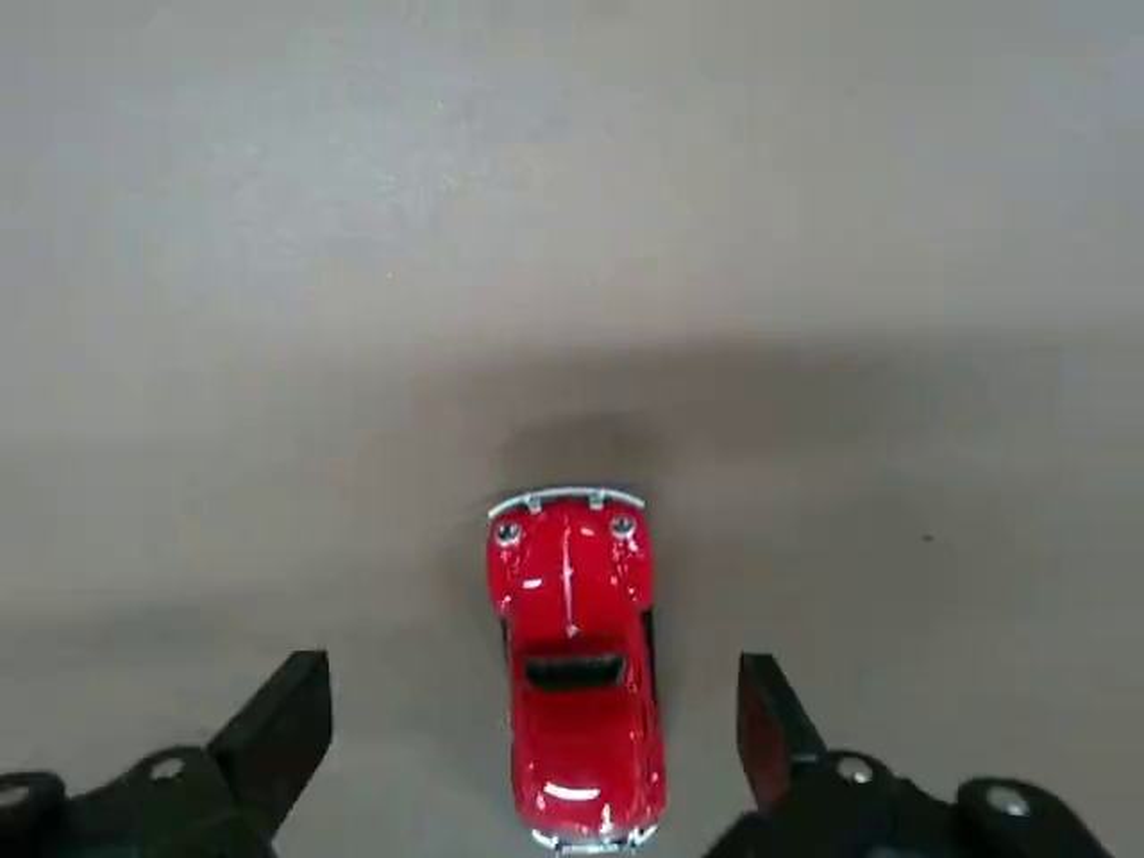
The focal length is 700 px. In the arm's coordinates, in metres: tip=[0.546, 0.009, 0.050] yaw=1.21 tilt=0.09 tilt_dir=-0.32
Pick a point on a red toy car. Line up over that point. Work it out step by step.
Red toy car: at (572, 662)
Spot straight below the gripper: (544, 616)
Error right in the picture ≈ 0.007 m
Error up in the picture ≈ -0.010 m
Picture right, in the arm's axes = (cos(yaw), sin(yaw)) = (cos(1.21), sin(1.21)) = (0.353, 0.936)
Picture up, in the arm's axes = (-sin(yaw), cos(yaw)) = (-0.936, 0.353)
Move = error right × picture right + error up × picture up = 0.007 × (0.353, 0.936) + (-0.010) × (-0.936, 0.353) = (0.012, 0.003) m
Target = tip + move = (0.546, 0.009) + (0.012, 0.003) = (0.558, 0.012) m
Distance to move = √(0.012² + 0.003²) = 0.012 m
Lined up before the move (within 0.02 m)? 0.012 < 0.02, so yes
